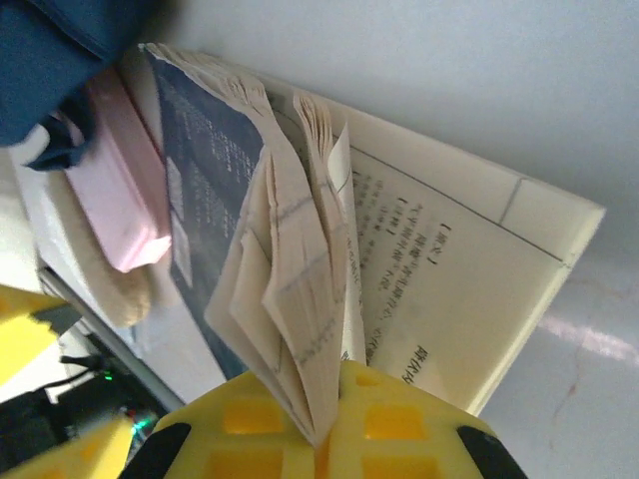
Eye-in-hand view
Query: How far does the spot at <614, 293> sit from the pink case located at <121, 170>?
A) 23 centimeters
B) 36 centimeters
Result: A)
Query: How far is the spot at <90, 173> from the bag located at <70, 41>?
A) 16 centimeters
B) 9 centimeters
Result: B)
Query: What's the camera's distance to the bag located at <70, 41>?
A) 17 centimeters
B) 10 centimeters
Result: A)
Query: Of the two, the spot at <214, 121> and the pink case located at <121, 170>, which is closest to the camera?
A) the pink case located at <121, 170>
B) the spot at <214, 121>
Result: B)
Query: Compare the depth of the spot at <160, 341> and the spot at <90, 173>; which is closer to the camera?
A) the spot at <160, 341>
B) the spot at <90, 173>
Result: B)
